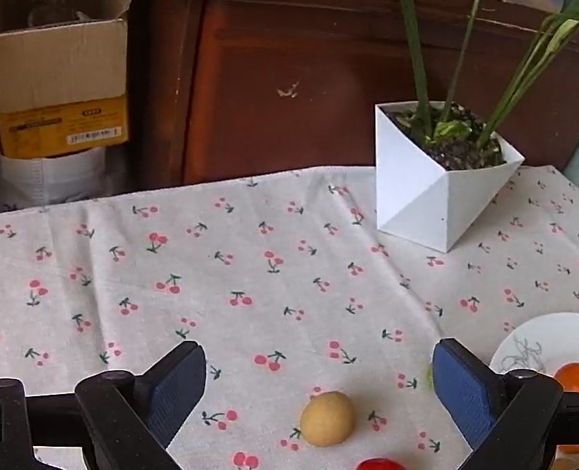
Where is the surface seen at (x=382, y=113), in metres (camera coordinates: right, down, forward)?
(0.066, -0.086, 0.351)

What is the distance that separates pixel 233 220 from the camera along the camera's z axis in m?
0.354

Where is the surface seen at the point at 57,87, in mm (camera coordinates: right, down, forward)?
(-200, -124, 392)

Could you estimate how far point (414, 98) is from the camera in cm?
38.6

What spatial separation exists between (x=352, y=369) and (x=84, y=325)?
15.3cm

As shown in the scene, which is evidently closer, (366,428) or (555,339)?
(366,428)

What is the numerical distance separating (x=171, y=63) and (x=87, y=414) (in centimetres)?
29.1

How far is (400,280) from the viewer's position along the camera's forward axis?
0.343m

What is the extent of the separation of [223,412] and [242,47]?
0.700 feet

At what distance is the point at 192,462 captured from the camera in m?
0.225

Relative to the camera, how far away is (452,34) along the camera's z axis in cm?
33.7

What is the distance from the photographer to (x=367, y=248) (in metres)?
0.364

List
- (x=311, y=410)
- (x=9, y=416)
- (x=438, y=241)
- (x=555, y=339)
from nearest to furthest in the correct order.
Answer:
(x=9, y=416) → (x=311, y=410) → (x=555, y=339) → (x=438, y=241)

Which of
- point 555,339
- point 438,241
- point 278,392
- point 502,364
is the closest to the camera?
point 278,392

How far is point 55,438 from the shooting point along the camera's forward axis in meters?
0.082

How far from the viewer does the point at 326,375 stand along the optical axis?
27.8 centimetres

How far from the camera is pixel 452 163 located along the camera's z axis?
0.320m

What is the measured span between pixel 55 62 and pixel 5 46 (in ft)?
0.154

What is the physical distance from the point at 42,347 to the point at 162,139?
0.188m

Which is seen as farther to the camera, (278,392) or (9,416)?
(278,392)

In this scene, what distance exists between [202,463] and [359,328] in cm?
12.9

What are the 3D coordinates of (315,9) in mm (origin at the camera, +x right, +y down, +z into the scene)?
(15, -141, 297)
